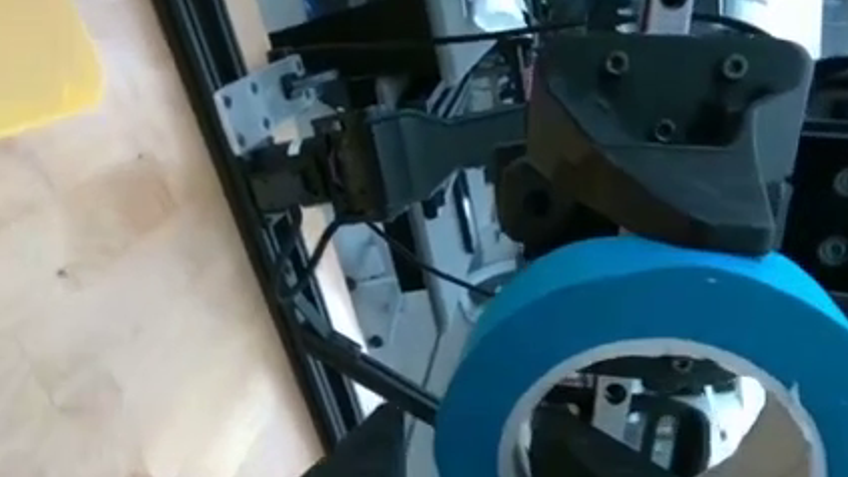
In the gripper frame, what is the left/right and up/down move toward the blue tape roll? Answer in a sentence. Move the gripper 0.022 m to the right and 0.026 m up.
